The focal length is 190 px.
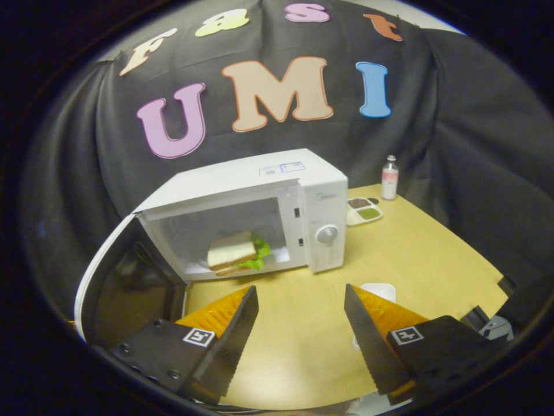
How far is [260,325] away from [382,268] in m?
0.31

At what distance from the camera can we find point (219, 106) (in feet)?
1.65

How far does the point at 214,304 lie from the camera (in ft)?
0.35

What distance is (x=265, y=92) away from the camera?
50.2 centimetres

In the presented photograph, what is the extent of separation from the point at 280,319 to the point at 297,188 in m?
0.29

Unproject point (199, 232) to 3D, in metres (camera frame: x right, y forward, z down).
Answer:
(-0.242, 0.532, 0.083)

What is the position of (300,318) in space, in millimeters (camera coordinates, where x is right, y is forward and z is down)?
(39, 295, 242)

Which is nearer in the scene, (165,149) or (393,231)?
(393,231)

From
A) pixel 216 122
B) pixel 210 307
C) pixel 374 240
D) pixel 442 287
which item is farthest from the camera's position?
pixel 216 122

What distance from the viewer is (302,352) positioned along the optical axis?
22.3cm

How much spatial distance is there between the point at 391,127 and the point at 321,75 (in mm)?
386

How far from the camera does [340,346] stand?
21.8cm

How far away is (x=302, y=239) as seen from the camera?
370 millimetres

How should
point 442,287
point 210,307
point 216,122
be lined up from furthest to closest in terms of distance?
point 216,122
point 442,287
point 210,307

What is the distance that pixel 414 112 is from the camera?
1.812ft

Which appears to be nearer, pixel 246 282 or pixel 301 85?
pixel 246 282

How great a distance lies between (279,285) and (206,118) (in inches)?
23.75

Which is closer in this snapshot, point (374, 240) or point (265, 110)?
point (374, 240)

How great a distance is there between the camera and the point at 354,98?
53.9 cm

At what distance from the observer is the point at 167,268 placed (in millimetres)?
340

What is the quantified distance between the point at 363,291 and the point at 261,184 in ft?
0.78

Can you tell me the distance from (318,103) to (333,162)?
0.27m

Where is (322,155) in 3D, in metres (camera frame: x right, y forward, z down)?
(0.167, 0.660, -0.226)
